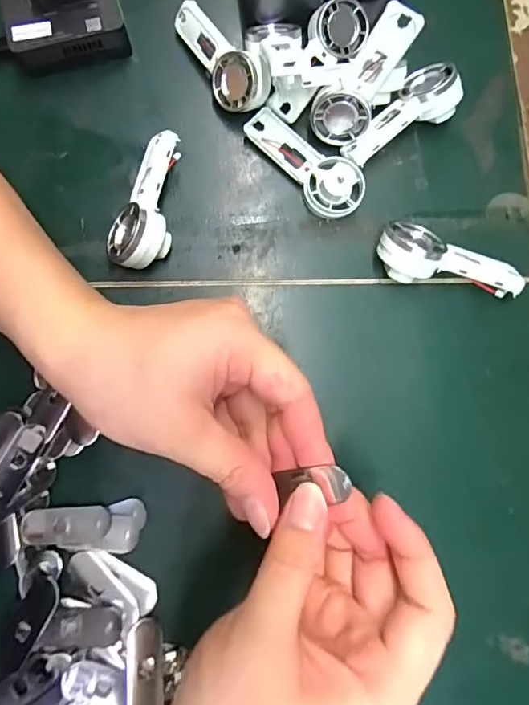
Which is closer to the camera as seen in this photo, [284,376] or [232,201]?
[284,376]

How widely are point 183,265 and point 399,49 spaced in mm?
195

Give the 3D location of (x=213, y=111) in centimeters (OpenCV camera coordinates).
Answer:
(-3.8, -18.0, 30.9)

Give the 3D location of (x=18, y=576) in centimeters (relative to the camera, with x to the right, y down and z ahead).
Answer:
(-14.2, 11.7, 31.1)

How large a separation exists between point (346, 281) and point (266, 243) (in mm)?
60

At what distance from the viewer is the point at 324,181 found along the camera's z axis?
0.956 ft

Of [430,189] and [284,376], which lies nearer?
[284,376]

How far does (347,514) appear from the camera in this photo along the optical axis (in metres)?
0.26

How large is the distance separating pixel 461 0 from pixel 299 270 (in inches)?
9.74

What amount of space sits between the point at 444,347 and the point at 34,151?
313 millimetres

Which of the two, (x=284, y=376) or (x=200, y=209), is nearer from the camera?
(x=284, y=376)

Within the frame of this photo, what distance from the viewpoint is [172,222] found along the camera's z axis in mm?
311

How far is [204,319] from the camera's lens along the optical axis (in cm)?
21.4

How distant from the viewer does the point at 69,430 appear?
1.009 ft

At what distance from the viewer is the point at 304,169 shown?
12.10 inches

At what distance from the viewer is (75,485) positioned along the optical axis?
31.6 cm

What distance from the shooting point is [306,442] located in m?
0.23

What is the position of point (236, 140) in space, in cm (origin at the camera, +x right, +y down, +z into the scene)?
(-2.0, -15.6, 31.0)

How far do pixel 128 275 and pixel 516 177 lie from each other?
283 mm

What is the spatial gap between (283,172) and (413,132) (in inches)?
3.81

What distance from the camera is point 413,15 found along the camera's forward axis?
0.23 m
